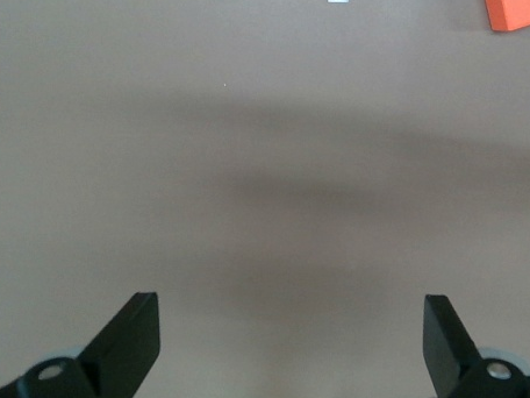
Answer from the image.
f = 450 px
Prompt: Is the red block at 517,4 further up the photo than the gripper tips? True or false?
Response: true

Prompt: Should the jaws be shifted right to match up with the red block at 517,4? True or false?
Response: true

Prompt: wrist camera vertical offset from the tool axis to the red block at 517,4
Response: up 17 centimeters

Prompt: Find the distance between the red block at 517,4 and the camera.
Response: about 47 centimeters

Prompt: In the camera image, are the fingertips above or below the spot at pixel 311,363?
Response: above

